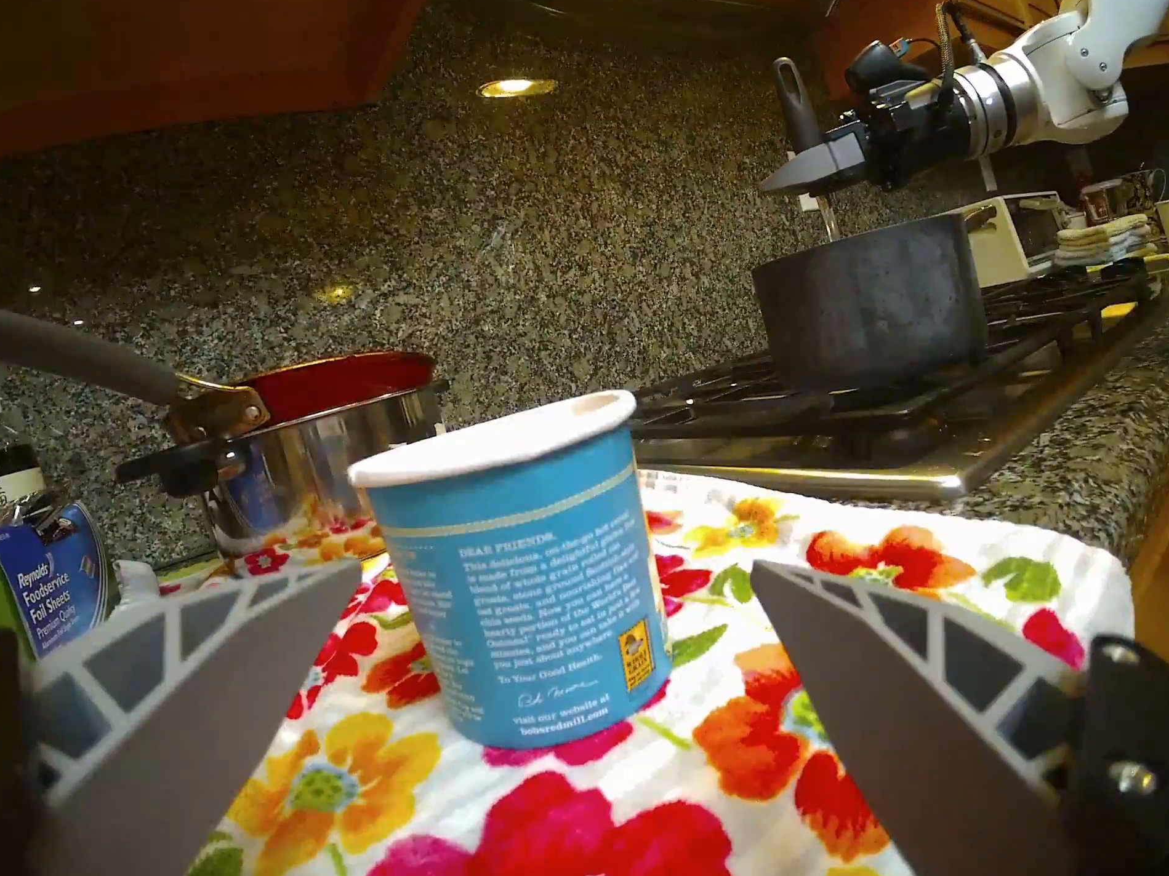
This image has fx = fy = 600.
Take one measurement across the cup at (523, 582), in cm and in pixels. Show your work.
True span ≈ 6.7 cm
Opposite edges: (413, 613), (650, 547)
Apparent span = √((650 - 413)² + (613 - 547)²) = 246 px
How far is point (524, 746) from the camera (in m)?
0.153
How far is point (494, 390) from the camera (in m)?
0.753
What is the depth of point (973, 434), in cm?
29.3
